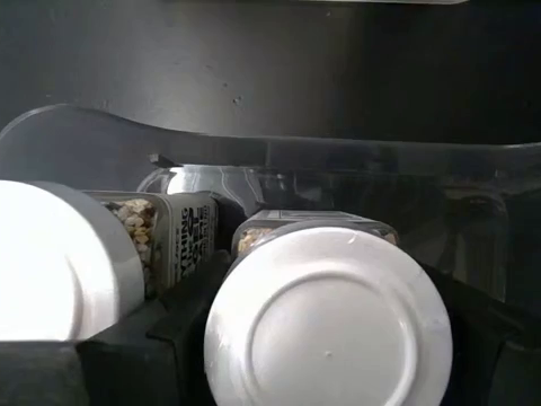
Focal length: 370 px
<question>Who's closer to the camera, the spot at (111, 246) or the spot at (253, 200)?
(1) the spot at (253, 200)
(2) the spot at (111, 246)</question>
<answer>2</answer>
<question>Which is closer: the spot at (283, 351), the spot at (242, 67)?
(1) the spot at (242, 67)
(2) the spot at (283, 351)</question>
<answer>2</answer>
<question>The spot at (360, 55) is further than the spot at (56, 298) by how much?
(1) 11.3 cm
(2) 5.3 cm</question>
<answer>1</answer>
